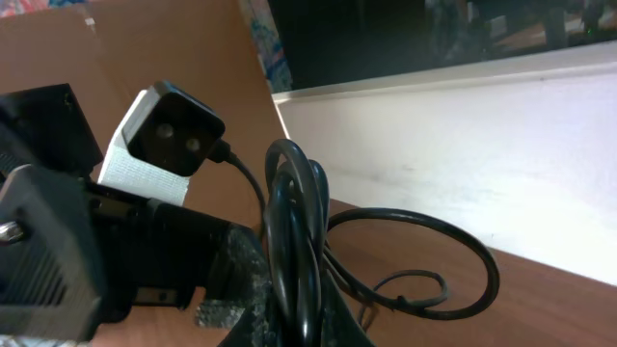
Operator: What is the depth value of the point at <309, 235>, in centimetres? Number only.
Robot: 8.5
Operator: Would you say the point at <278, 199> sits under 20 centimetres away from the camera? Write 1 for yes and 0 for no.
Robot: 1
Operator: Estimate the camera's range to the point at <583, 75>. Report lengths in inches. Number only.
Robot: 16.7
